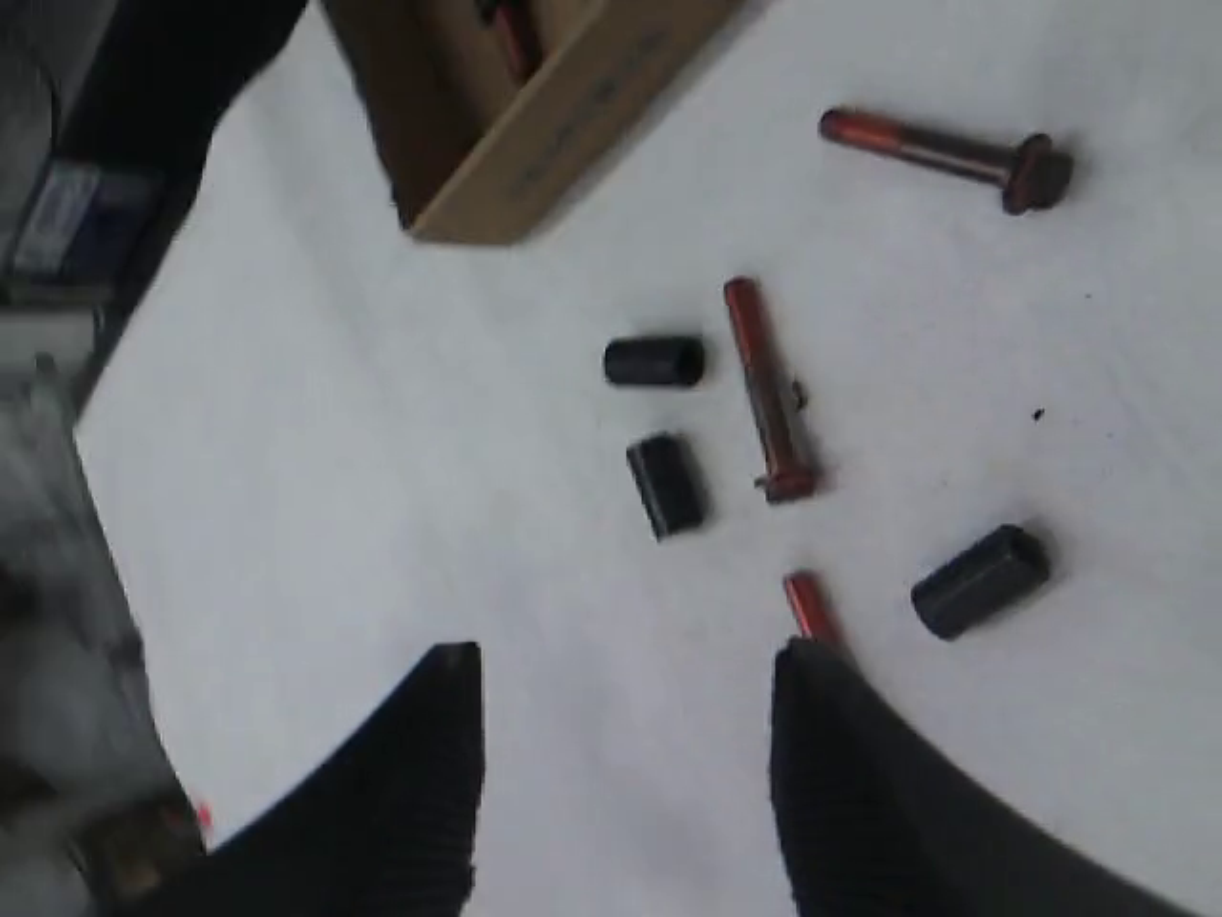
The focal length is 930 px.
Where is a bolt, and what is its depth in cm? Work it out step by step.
Pixel: (791, 478)
Opposite edges: (726, 286), (792, 499)
Span in pixels = √((792 − 726)² + (499 − 286)²) = 223 px
True span ≈ 7.5 cm
Depth = focal length × true span ÷ span in pixels = 930 × 7.5 ÷ 223 = 31.3 cm
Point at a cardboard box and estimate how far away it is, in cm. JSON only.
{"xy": [482, 153], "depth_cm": 30.8}
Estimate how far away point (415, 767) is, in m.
0.087
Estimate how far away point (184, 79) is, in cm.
56.4
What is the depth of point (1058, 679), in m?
0.258
